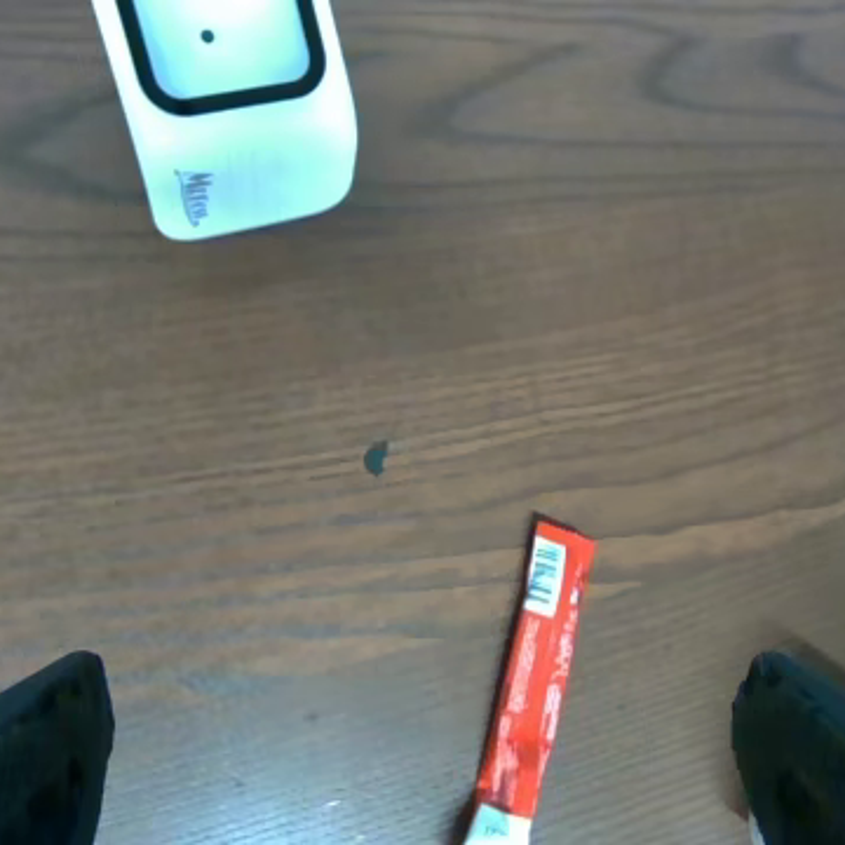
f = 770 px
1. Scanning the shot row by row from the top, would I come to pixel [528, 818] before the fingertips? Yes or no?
no
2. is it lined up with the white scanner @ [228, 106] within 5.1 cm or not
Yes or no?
no
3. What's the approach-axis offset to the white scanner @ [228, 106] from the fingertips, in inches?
9.6 in
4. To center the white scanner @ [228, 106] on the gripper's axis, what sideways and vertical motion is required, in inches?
2.9 in to the left, 2.1 in up
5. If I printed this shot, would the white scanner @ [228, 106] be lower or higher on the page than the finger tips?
higher
